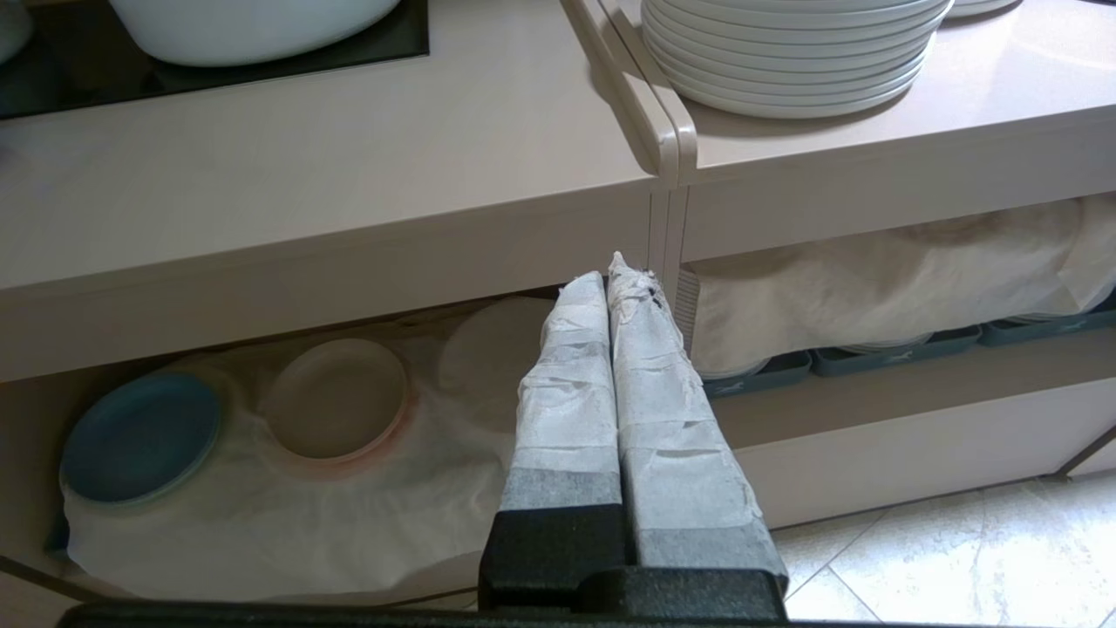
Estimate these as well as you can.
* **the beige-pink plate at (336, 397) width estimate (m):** 0.192
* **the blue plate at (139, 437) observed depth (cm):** 77.8
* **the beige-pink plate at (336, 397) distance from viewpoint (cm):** 80.2
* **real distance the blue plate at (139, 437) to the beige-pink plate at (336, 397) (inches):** 10.8
